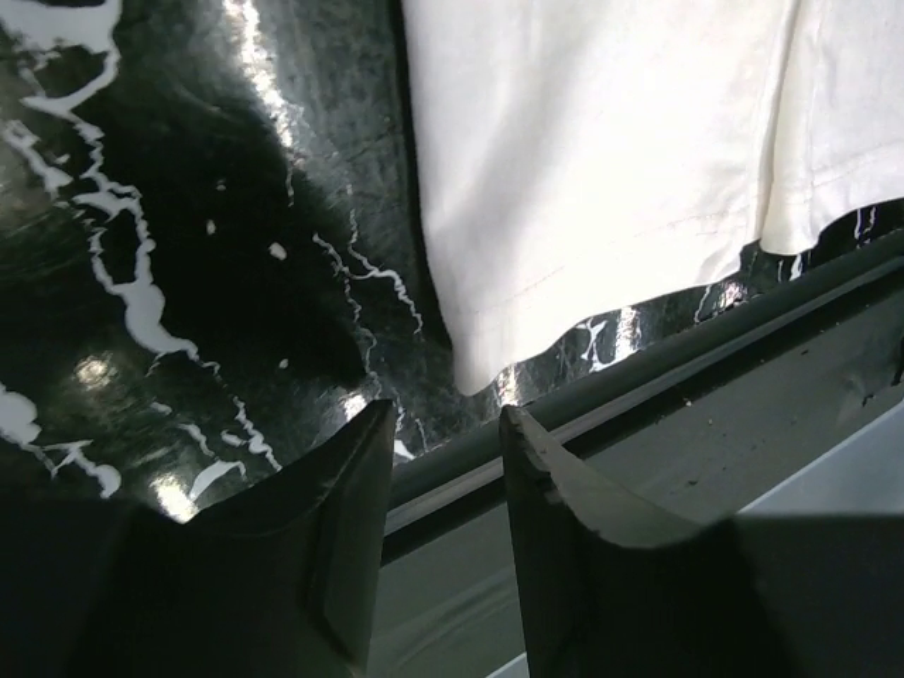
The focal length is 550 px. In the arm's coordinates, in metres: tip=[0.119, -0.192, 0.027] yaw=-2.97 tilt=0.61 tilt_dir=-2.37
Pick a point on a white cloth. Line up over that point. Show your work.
White cloth: pixel (610, 144)
Going straight down, the gripper lands at: (415, 380)
Offset right in the image ≈ 0.061 m
Offset up in the image ≈ 0.064 m
Image right, in the arm's axes = (cos(yaw), sin(yaw)) = (cos(-2.97), sin(-2.97)) = (-0.985, -0.171)
Image up, in the arm's axes = (-sin(yaw), cos(yaw)) = (0.171, -0.985)
Move = offset right × image right + offset up × image up = 0.061 × (-0.985, -0.171) + 0.064 × (0.171, -0.985) = (-0.049, -0.073) m
Target = tip + move = (0.119, -0.192) + (-0.049, -0.073) = (0.070, -0.265) m
Length of the move = √((-0.049)² + (-0.073)²) = 0.088 m
Already lined up (within 0.02 m)? 0.088 ≥ 0.02, so no
